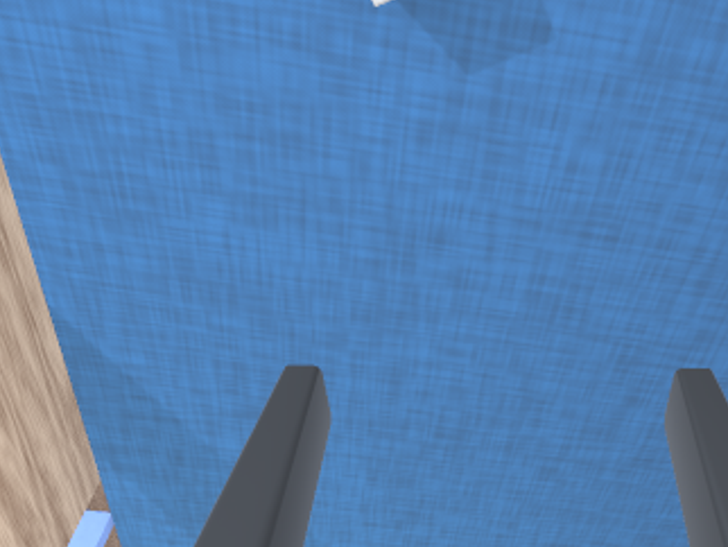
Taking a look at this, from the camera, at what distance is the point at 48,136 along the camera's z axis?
41.7cm

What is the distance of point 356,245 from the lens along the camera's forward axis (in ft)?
1.41

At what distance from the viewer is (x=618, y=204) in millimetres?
385

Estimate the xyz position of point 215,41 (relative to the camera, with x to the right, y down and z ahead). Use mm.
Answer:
(-67, -109, 367)

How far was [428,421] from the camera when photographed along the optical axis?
521mm

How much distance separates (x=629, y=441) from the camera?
0.51m

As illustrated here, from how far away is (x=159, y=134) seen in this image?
0.41 m

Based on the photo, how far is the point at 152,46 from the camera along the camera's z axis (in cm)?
37.5

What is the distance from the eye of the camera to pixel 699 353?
443 millimetres

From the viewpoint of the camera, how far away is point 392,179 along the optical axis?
39.9 centimetres
